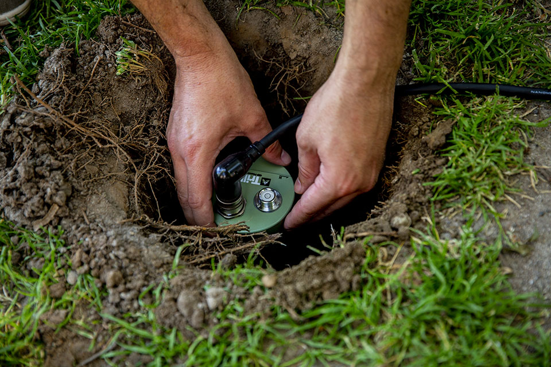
Would you mind estimating how wide the green metal device is (metres)? Roughly is fine. 0.08 m
Estimate the distance between the camera and the black connector. Measure in metres. Roughly is fine. 0.57 m
Does the black connector measure wider than 0.012 m across? (Y/N) Y
Give the depth of the green metal device relative to the camera. Measure in metres. Roughly is fine. 0.63 m
